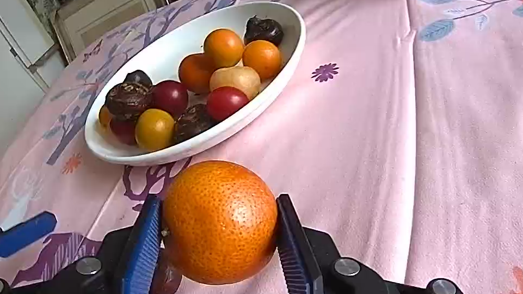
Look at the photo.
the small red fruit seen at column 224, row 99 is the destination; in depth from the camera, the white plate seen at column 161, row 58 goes closer
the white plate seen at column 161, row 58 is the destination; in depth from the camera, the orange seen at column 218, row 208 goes farther
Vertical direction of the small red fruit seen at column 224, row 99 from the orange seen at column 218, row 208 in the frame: up
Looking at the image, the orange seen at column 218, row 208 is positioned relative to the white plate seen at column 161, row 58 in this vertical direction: down.
